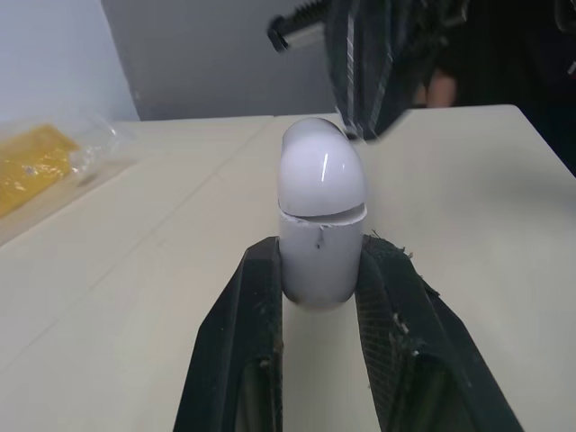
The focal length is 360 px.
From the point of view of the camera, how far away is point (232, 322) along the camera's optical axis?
6.4 centimetres

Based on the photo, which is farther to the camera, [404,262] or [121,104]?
[121,104]

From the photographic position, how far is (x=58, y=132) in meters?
0.47

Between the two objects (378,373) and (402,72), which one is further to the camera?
(402,72)

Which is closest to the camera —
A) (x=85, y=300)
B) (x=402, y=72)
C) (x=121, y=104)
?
(x=402, y=72)

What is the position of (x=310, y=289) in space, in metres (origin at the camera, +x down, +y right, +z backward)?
(0.017, 0.005, -0.080)

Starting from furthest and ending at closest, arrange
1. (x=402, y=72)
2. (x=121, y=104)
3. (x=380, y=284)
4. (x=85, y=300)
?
(x=121, y=104) → (x=85, y=300) → (x=402, y=72) → (x=380, y=284)

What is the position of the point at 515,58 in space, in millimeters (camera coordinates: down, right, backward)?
(-351, 504, -782)

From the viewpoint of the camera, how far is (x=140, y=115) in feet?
2.63

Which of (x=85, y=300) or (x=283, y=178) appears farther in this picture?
(x=85, y=300)

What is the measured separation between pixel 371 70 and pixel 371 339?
2.44 inches

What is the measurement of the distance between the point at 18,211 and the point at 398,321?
487 millimetres

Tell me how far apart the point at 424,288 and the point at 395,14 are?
0.07m

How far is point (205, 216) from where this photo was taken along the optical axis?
0.35 metres

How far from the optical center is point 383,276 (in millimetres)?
69

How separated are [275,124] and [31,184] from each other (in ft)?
1.11

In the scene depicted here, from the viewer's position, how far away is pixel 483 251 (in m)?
0.24

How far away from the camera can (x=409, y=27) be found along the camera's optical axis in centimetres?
8.9

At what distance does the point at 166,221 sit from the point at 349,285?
301 millimetres

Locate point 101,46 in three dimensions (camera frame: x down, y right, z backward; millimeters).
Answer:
(-343, -380, -707)

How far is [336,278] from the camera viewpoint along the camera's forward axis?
0.08 meters

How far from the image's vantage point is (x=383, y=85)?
0.09 meters

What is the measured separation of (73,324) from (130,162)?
1.016 feet
